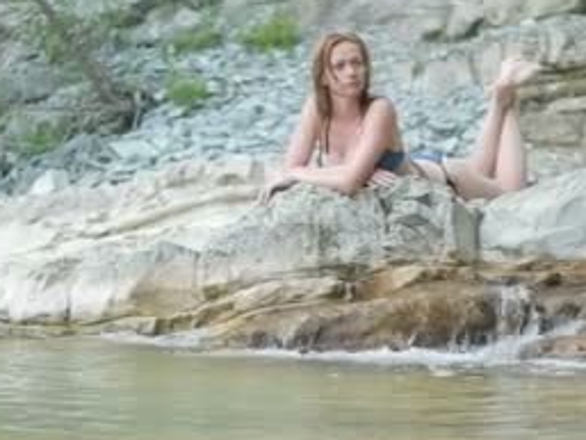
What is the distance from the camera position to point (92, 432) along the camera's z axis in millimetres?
4754

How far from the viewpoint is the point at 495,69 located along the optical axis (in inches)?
514

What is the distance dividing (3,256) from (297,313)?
8.73ft

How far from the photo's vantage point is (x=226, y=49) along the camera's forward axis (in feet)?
46.1

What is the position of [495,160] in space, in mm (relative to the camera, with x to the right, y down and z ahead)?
(942, -276, 8374)

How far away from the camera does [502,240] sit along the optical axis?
7852mm

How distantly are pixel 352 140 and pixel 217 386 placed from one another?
222 cm

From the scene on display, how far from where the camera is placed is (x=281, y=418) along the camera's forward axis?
517cm

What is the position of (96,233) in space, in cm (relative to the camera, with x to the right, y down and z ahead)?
(-107, 7, 963)

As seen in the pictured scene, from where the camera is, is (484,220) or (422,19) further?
(422,19)

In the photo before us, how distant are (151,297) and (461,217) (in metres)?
1.42

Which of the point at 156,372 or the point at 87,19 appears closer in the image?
the point at 156,372

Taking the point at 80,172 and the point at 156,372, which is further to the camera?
the point at 80,172

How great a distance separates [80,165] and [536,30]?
3.50 metres

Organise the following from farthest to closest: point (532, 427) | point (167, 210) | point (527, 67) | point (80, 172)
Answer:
1. point (80, 172)
2. point (167, 210)
3. point (527, 67)
4. point (532, 427)

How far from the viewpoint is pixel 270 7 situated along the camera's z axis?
14.4 meters

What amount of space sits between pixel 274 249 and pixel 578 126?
17.6 ft

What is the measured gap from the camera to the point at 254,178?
9.94 metres

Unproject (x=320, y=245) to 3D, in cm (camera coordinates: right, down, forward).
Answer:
(12, 11, 777)

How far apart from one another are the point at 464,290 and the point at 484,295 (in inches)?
3.5

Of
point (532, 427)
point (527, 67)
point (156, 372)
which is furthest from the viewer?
point (527, 67)

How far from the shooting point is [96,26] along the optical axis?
13708 millimetres

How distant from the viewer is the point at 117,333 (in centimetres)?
784
